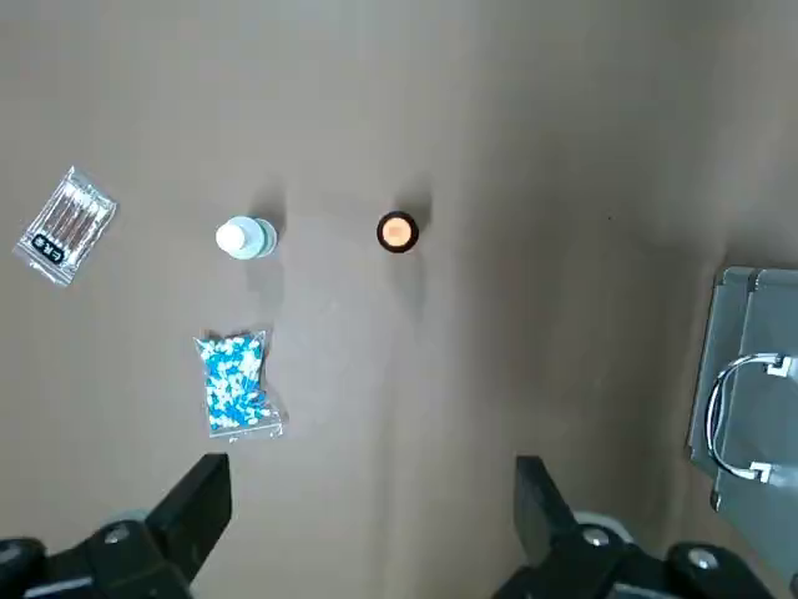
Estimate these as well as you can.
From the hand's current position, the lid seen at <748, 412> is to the right.
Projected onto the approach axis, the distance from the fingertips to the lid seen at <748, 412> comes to 29.2 cm.
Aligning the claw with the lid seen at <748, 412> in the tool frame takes 33.0 cm right and 8.6 cm down.
